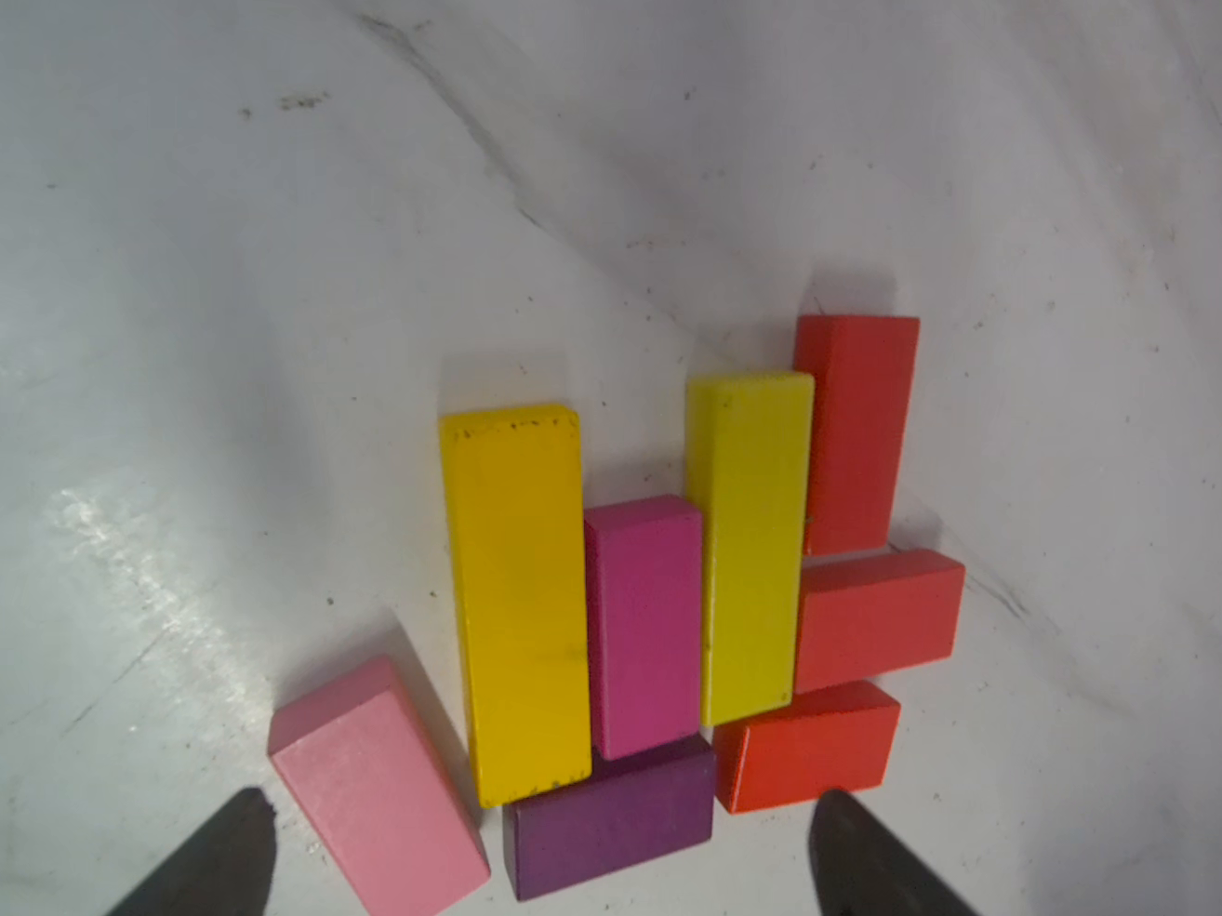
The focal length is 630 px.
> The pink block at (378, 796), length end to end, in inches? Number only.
2.5
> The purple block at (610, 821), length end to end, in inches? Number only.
2.4
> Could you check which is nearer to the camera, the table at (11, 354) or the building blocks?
table
